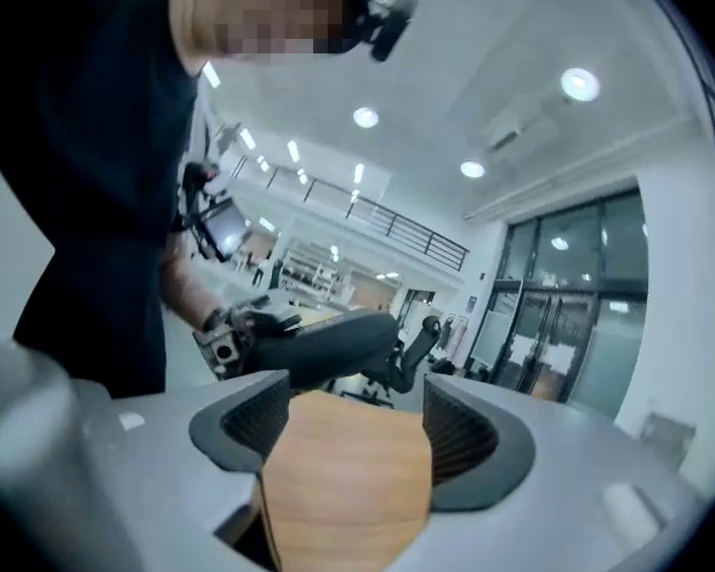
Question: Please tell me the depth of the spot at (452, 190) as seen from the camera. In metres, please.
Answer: From where the picture was taken, the spot at (452, 190) is about 4.67 meters away.

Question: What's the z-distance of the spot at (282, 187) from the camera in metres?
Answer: The camera's distance to the spot at (282, 187) comes out to 5.00 meters.

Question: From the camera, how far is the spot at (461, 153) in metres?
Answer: Measured from the camera, the spot at (461, 153) is 3.56 meters away.

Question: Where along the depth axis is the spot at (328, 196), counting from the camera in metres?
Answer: From where the picture was taken, the spot at (328, 196) is about 4.97 meters away.

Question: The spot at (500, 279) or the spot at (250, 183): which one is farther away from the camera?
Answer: Of the pair the spot at (500, 279) and the spot at (250, 183), the one farther out is the spot at (250, 183).

